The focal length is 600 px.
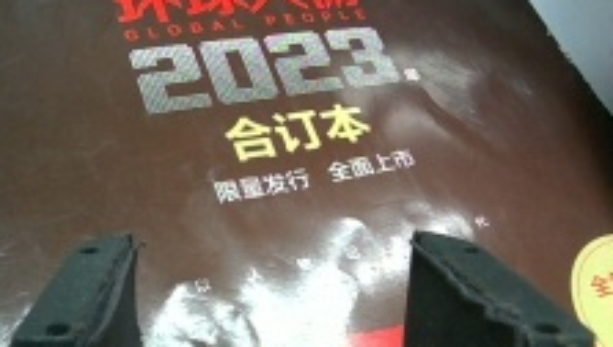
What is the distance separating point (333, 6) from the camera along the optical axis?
0.198m

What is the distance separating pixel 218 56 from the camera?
17.3 cm

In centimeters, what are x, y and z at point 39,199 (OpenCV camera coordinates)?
(-6.2, 0.6, 13.2)

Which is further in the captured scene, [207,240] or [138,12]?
[138,12]

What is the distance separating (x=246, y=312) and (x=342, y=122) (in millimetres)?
65

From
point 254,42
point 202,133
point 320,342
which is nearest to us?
point 320,342

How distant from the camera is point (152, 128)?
0.152m

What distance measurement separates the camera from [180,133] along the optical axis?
15.4 centimetres

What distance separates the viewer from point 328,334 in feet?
0.442

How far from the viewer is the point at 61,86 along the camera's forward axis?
0.151 m

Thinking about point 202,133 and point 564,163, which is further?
point 564,163

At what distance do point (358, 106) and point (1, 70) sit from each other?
0.320ft

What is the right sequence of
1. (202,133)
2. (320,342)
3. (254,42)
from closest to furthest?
(320,342) < (202,133) < (254,42)

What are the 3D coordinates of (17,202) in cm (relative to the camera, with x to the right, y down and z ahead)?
(-6.6, 0.6, 13.0)

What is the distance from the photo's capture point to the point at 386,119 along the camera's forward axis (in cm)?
17.7

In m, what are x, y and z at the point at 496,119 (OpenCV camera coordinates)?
(0.056, -0.015, 0.191)

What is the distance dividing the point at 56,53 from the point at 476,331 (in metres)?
0.128

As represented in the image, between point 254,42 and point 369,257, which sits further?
point 254,42

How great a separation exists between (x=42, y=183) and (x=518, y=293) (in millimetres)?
105

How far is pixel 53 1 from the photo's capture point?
0.165 meters

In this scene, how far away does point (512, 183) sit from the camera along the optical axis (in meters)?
0.178

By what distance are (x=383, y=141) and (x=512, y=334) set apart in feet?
0.337
